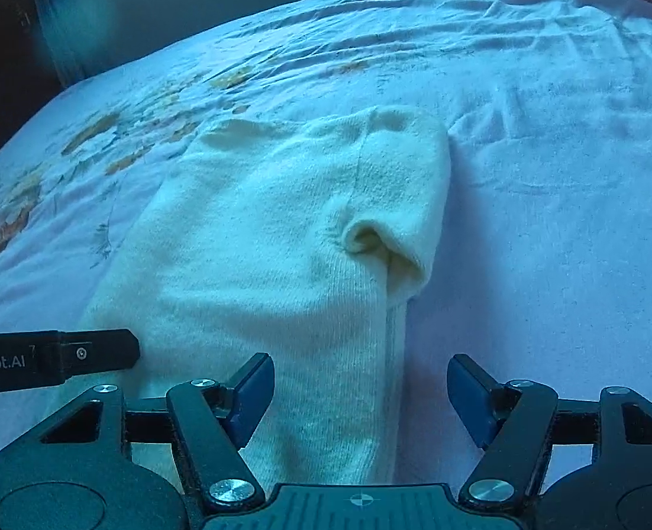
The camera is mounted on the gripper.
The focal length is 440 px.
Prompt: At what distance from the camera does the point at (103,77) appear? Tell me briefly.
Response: 1.109 m from the camera.

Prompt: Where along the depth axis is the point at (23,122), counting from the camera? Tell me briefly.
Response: Roughly 1.966 m from the viewpoint.

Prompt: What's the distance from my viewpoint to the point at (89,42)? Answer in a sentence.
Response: It's roughly 1.674 m from the lens.

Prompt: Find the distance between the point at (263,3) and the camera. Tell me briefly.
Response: Depth: 1.601 m.

